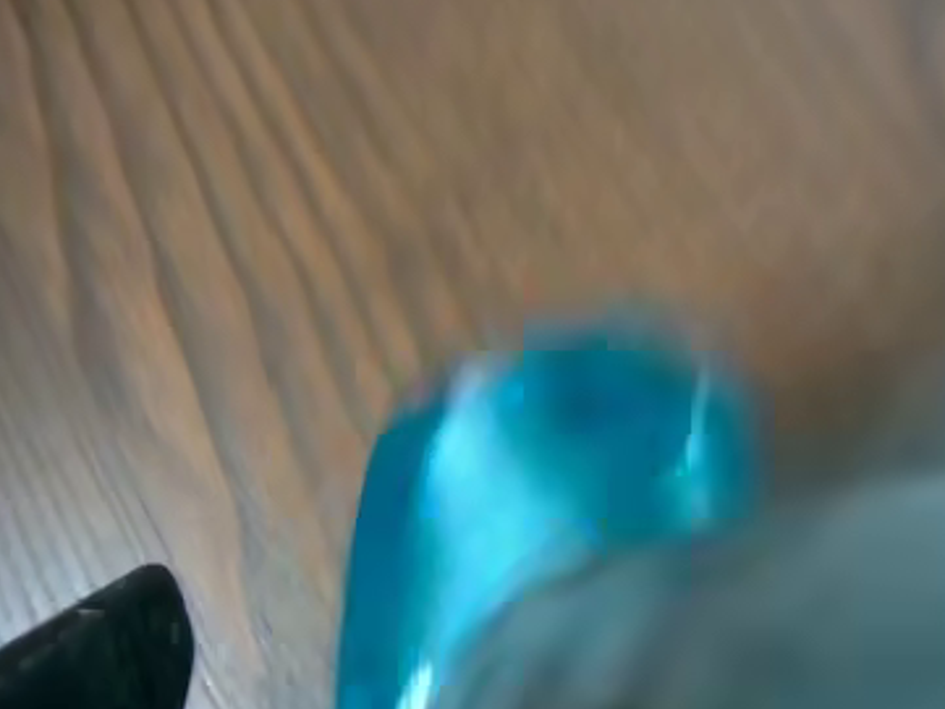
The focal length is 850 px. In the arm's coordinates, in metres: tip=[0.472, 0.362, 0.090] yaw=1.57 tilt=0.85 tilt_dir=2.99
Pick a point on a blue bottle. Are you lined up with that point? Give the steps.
Blue bottle: pixel (569, 459)
Going straight down, the gripper lands at: (531, 651)
Offset right in the image ≈ 0.007 m
Offset up in the image ≈ 0.039 m
Image right, in the arm's axes = (cos(yaw), sin(yaw)) = (cos(1.57), sin(1.57)) = (0.001, 1.000)
Image up, in the arm's axes = (-sin(yaw), cos(yaw)) = (-1.000, 0.001)
Move = offset right × image right + offset up × image up = 0.007 × (0.001, 1.000) + 0.039 × (-1.000, 0.001) = (-0.039, 0.007) m
Goal = tip + move = (0.472, 0.362) + (-0.039, 0.007) = (0.433, 0.369) m
Length of the move = √((-0.039)² + 0.007²) = 0.040 m
Lined up (within 0.02 m)? 0.040 ≥ 0.02, so no
